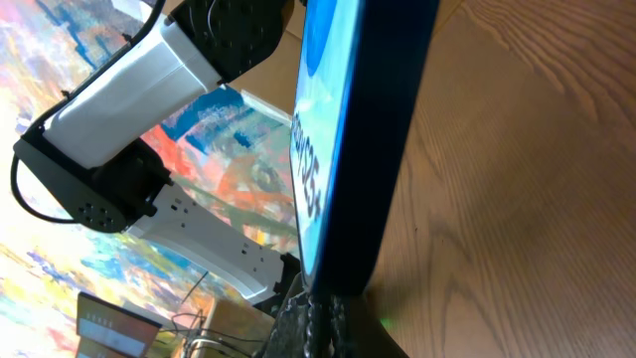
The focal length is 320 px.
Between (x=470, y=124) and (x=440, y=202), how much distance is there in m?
0.127

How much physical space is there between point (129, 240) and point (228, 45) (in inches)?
50.62

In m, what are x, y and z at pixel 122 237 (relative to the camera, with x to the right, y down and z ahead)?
(-0.752, 0.233, 1.253)

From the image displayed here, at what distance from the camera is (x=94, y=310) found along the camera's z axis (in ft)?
4.263

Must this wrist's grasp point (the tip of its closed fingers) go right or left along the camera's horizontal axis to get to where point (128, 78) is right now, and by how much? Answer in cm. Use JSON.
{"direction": "left", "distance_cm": 13.8}

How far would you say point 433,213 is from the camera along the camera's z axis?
463 mm

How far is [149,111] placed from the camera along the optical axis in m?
0.255

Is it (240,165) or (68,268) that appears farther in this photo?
(68,268)

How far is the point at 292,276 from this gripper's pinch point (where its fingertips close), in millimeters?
359

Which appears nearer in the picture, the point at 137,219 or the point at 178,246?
the point at 137,219

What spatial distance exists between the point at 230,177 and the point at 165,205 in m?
0.715

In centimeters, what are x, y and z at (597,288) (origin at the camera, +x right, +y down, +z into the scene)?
(22.3, 8.8, 25.2)

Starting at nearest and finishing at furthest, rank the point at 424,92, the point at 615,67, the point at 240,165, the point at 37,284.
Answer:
the point at 615,67 < the point at 424,92 < the point at 240,165 < the point at 37,284

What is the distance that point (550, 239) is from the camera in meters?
0.302

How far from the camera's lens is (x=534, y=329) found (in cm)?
27.9

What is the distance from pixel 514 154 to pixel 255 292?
36.5 cm

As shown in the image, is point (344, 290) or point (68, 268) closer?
point (344, 290)

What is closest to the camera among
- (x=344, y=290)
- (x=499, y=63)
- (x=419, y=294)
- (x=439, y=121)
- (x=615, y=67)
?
(x=344, y=290)

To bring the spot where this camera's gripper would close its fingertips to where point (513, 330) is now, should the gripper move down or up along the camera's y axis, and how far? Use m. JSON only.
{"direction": "down", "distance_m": 0.106}

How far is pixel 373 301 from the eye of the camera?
1.628ft

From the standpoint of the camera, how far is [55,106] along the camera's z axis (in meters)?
0.276

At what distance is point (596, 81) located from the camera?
0.333m

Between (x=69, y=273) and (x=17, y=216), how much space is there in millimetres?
342

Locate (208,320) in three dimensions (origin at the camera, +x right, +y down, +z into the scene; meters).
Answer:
(-0.470, 0.630, 1.412)

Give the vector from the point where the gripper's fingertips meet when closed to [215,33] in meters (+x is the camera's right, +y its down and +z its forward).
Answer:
(-0.065, -0.129, 0.115)

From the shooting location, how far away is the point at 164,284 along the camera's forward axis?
141.5 cm

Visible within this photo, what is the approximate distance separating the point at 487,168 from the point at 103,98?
42.1cm
